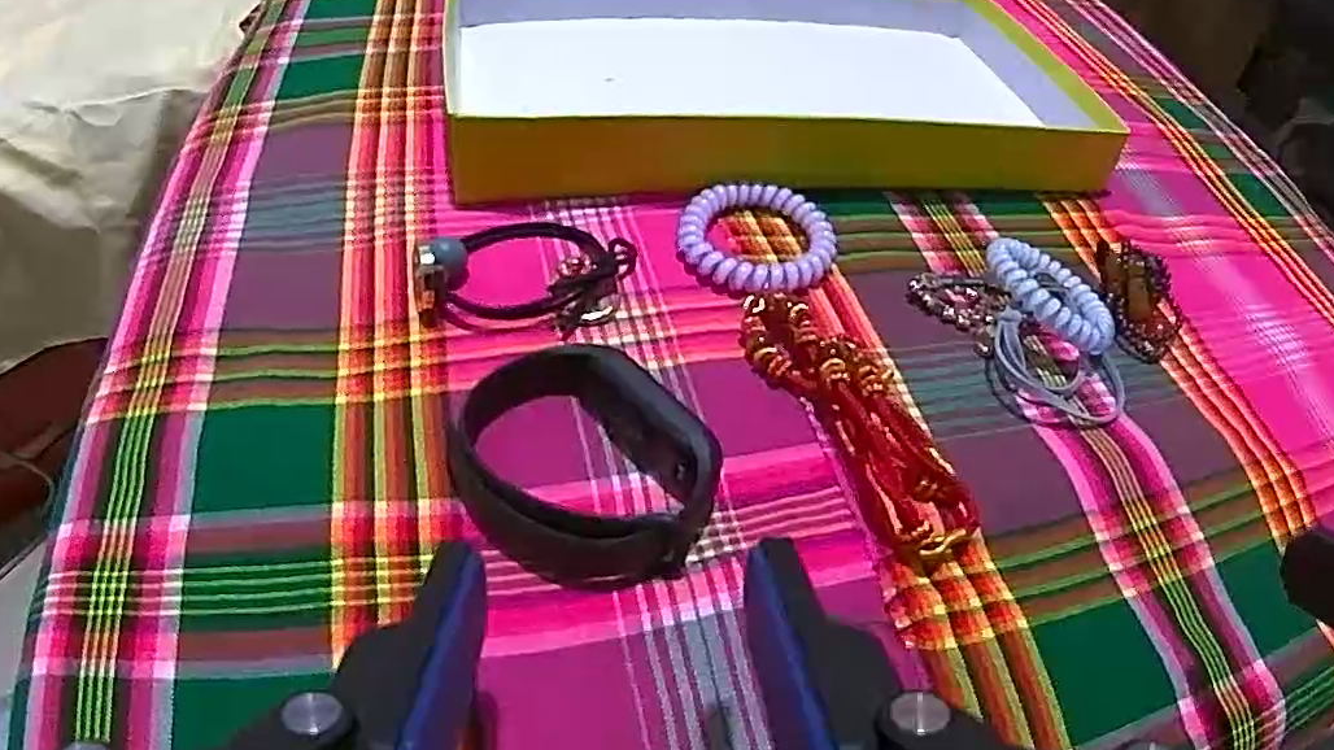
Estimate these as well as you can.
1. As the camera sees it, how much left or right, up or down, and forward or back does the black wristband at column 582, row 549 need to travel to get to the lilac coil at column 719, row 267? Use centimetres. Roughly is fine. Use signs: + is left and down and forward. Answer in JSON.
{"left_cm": -4, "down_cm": -7, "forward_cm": 7}
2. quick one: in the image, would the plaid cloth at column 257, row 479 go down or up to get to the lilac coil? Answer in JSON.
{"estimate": "up"}
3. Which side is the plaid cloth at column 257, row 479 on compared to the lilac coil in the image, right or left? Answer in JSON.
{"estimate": "left"}
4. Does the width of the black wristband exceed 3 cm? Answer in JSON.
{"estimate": true}
